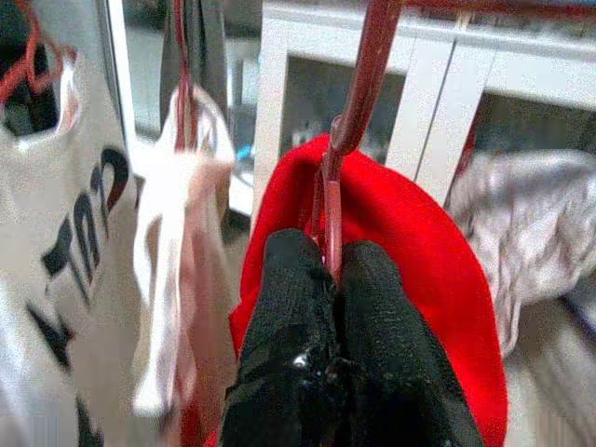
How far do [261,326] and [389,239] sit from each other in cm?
7.2

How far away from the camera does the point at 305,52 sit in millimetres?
735

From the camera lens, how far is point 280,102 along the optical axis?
2.637ft

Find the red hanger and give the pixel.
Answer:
[358,88]

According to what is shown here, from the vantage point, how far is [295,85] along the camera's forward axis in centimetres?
80.4

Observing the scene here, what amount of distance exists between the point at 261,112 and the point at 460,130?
417 millimetres

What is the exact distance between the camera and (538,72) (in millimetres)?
568

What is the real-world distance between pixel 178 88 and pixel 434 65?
1.605ft

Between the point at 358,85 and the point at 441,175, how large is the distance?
669 mm

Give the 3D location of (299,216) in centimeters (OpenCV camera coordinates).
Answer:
(0.0, -0.1, 14.5)

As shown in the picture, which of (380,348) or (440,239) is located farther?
(440,239)

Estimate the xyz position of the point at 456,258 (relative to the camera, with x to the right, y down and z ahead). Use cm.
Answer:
(5.2, 1.3, 12.4)

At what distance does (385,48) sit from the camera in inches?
2.52

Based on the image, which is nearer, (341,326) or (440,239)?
(341,326)

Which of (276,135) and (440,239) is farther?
(276,135)

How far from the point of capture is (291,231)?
0.09 m

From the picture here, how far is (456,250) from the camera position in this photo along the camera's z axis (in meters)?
0.12

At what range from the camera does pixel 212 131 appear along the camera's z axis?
12.31 inches
